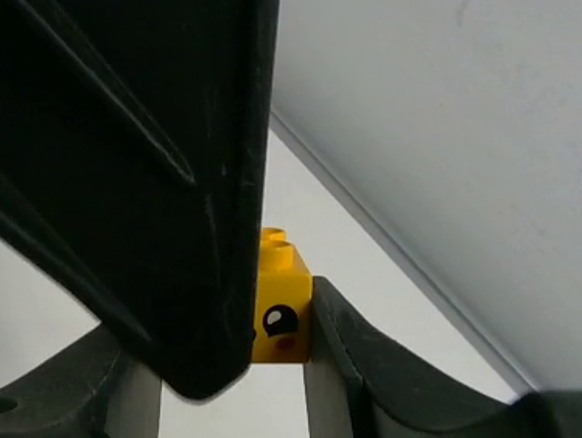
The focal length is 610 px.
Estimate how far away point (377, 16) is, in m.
0.636
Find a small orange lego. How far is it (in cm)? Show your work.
Pixel: (282, 320)
Edge pixels: (280, 362), (286, 242)
Size in pixels = √((286 - 280)² + (362 - 242)²) = 120 px
Actual size ≈ 2.6 cm
Depth = focal length × actual size / size in pixels = 610 × 2.6 / 120 = 13.2 cm
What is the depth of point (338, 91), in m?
0.695
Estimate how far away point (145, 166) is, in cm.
8.7
